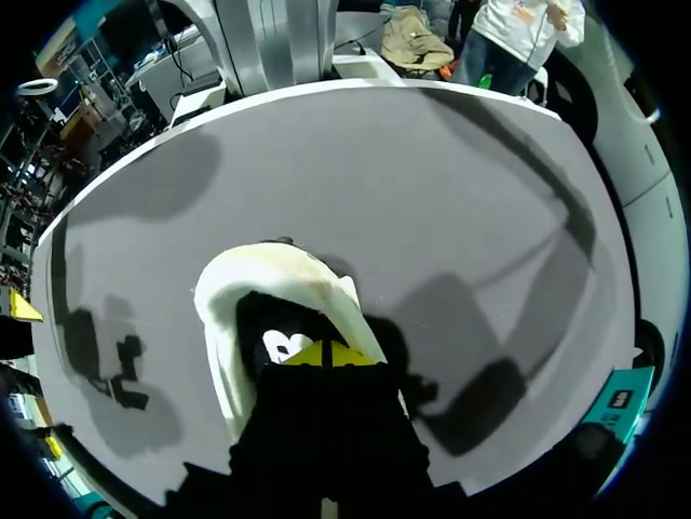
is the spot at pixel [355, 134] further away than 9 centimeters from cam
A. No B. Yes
B

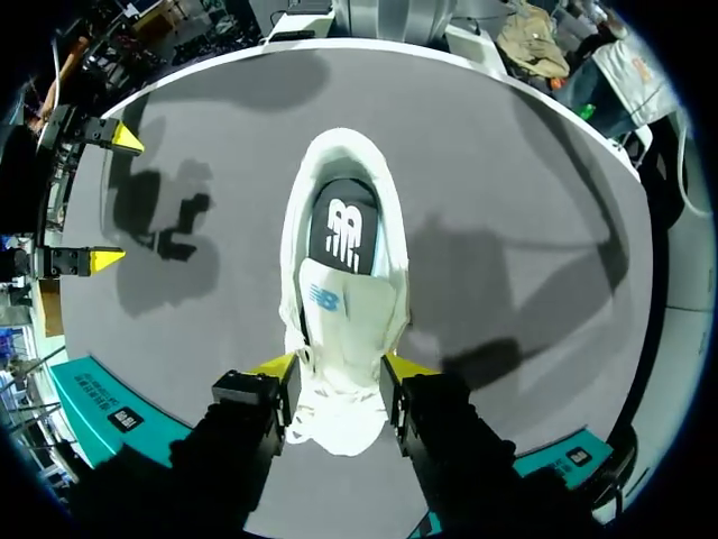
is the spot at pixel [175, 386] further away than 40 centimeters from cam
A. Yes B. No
B

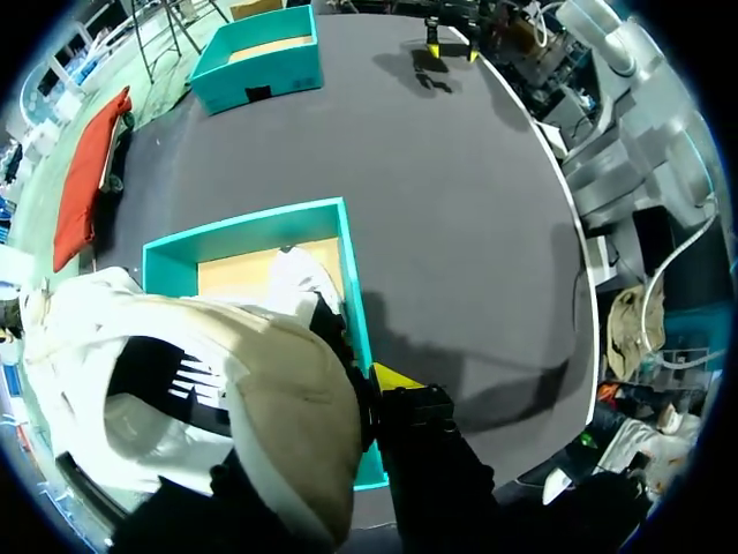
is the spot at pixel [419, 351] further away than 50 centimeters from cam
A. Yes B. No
B

